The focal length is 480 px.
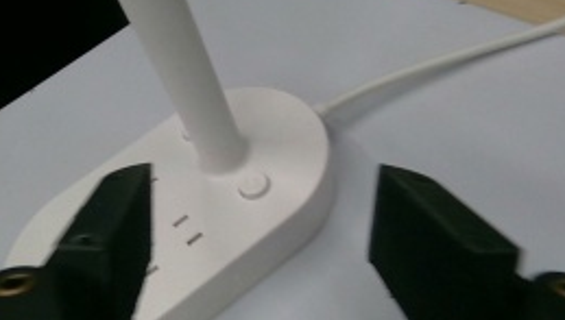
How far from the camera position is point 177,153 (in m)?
0.24

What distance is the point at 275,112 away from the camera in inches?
9.89

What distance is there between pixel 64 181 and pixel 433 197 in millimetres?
262

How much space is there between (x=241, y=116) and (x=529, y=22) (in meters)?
0.18

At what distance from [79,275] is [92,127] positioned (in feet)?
0.90

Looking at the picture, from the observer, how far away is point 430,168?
24.8 cm

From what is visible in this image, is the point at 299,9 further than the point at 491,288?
Yes

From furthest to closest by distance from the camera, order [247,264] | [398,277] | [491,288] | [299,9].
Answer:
[299,9] > [247,264] > [398,277] > [491,288]

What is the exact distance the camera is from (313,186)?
21.7 cm

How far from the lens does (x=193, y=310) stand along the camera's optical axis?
0.20 meters

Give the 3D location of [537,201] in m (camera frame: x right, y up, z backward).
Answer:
(0.111, -0.018, -0.227)

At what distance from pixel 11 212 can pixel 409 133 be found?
0.25 meters

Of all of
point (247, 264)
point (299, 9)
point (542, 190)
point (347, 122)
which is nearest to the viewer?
point (247, 264)

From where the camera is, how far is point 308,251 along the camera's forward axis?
23.1cm

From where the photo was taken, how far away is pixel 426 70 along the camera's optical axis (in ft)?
0.94

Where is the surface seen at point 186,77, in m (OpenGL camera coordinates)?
(-0.038, 0.032, -0.182)

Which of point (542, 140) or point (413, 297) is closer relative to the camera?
point (413, 297)

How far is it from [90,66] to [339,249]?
10.20 inches

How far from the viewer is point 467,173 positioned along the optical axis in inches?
9.55

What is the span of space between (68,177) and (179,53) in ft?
0.54

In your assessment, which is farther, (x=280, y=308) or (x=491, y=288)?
(x=280, y=308)

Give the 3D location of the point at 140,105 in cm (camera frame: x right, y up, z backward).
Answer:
(-10.0, 3.9, -32.5)

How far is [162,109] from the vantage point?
0.32 m
